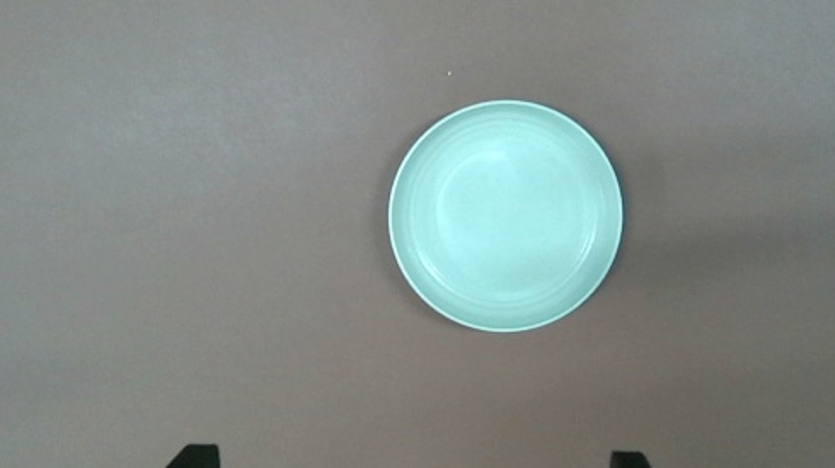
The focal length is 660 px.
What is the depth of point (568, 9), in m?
0.51
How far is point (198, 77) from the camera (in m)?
0.52
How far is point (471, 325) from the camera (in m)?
0.54
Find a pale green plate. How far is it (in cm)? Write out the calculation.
Location: (506, 198)
Edge pixels: (389, 216), (621, 216)
Apparent size = 621 - 389 = 232 px
True size ~ 18.2 cm
Depth = focal length * true size / apparent size = 660 * 18.2 / 232 = 51.8 cm
